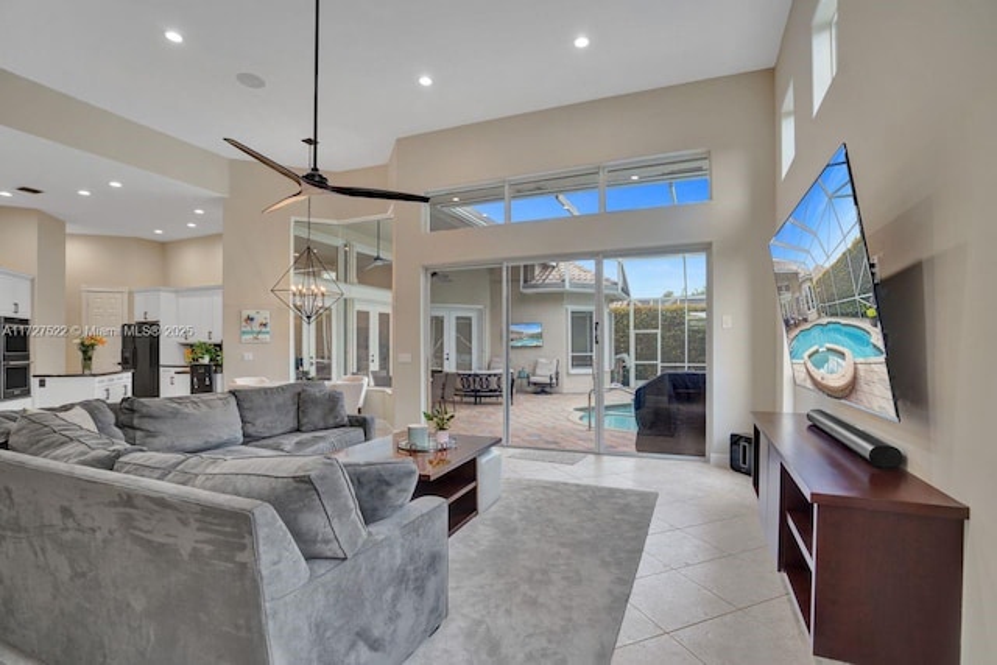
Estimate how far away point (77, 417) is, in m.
2.973
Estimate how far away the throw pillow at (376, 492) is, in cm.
178.8
